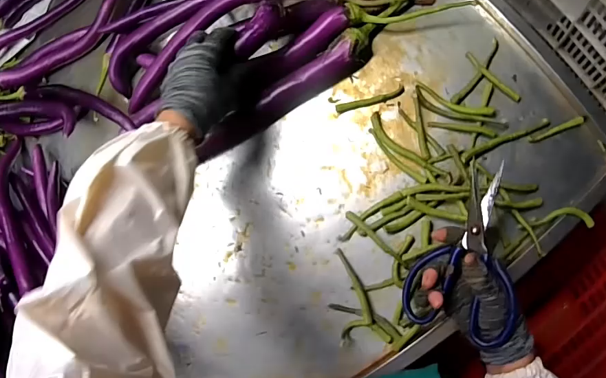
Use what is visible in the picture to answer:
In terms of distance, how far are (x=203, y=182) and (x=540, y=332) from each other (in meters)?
0.605

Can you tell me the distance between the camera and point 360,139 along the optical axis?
0.481m

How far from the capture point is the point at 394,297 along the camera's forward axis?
1.484 ft

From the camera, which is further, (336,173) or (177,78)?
(336,173)

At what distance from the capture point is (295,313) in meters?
0.476

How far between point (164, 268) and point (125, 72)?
35.0cm

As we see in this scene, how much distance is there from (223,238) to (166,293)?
183 millimetres

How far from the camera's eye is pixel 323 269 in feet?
1.558

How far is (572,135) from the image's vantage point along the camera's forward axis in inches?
16.66

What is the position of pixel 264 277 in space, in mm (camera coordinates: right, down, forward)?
(-46, 105, 489)

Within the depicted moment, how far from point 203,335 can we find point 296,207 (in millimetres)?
201

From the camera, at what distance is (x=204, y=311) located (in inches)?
19.59

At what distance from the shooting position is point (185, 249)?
1.704 ft

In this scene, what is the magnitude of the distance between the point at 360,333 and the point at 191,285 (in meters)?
0.214

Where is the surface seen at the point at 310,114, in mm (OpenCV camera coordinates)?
(8, -88, 495)

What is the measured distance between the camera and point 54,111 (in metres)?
0.544

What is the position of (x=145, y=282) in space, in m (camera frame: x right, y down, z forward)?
(-0.118, 0.070, 0.297)

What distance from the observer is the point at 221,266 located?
1.655 feet

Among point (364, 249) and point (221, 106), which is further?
point (364, 249)

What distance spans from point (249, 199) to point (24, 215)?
0.337 meters
